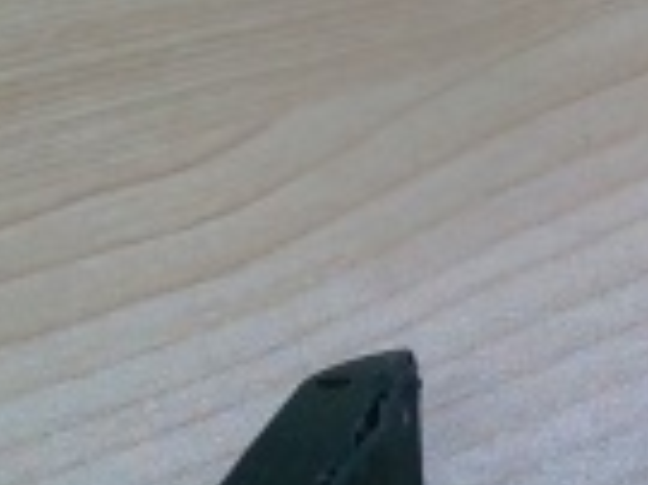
* **closest between the spot at <554, 372> and the spot at <290, 160>:** The spot at <554, 372>
* **the spot at <520, 218> depth estimate:** 131 mm
* **the spot at <160, 12> to the spot at <112, 45> dist:** 9 mm
* **the spot at <290, 160> to the spot at <520, 218> straight line:** 32 mm
* **lens-to-spot at <112, 45> distance:** 165 mm
* **line length the spot at <511, 108> to the spot at <554, 372>:** 42 mm
* **estimated depth of the spot at <7, 247>:** 146 mm
* **camera-to-spot at <160, 12> distance:** 167 mm
